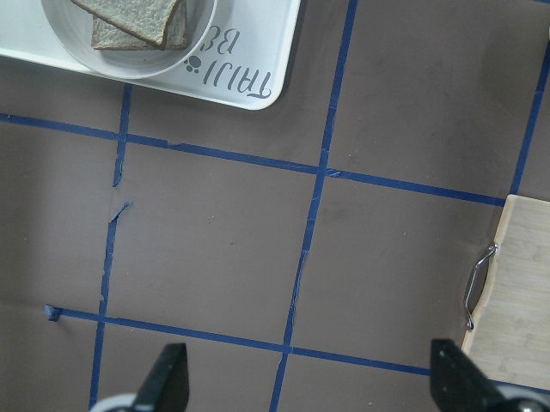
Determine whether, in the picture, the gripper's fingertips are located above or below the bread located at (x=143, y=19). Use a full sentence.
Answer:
In the picture, the gripper's fingertips are below the bread located at (x=143, y=19).
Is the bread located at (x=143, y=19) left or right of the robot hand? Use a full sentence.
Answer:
To bring the tool in line with the bread located at (x=143, y=19), nudge it left.
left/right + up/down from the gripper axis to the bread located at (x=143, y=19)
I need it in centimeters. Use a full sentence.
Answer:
To line the gripper up with the bread located at (x=143, y=19) in its own frame, it should move 15.5 centimeters to the left and 23.2 centimeters up.
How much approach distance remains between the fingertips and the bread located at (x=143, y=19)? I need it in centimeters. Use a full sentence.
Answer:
The fingertips would draw even with the bread located at (x=143, y=19) after a forward move of 28.5 centimeters.
